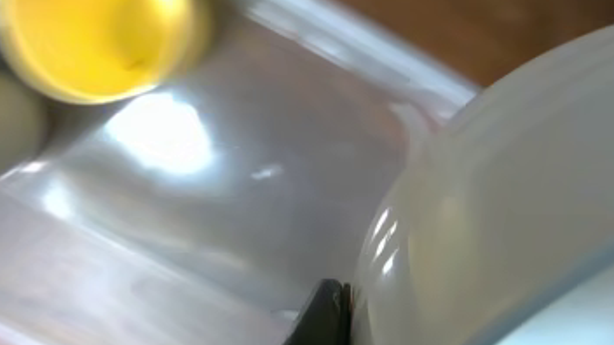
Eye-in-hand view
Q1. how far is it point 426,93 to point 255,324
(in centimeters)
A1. approx. 17.4 cm

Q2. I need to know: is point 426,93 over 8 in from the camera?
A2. yes

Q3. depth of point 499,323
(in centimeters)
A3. approx. 6.1 cm

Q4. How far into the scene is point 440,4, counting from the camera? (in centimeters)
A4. approx. 31.7 cm

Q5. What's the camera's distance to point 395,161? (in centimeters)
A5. approx. 33.6 cm

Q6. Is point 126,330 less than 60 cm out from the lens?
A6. yes

